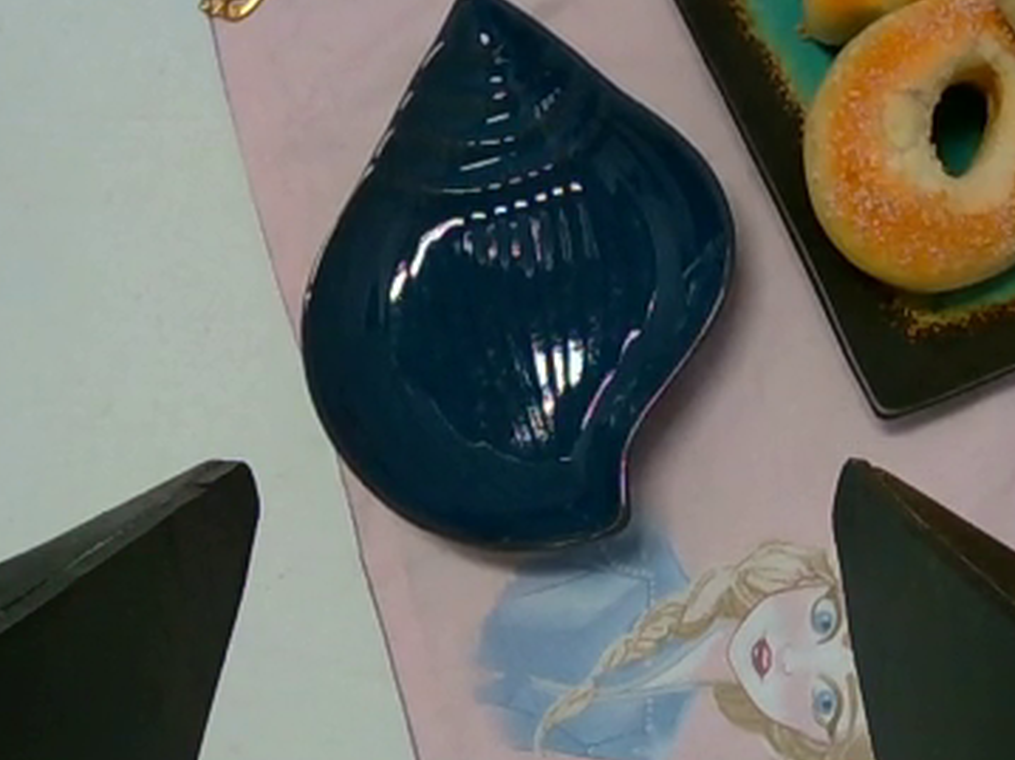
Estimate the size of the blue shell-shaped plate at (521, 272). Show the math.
Physical span ≈ 16.9 cm
Opposite edges: (407, 519), (621, 92)
Span in pixels = √((621 - 407)² + (519 - 92)²) = 478 px
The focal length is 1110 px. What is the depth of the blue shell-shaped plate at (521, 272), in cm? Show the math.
Distance from the camera = focal length × physical span / span in pixels = 1110 × 16.9 / 478 = 39.2 cm
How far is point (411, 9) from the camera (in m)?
0.466
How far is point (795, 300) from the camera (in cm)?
38.3
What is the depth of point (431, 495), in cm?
38.0
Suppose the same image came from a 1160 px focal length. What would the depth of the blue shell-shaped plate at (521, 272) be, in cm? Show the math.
Distance from the camera = focal length × physical span / span in pixels = 1160 × 16.9 / 478 = 41.0 cm
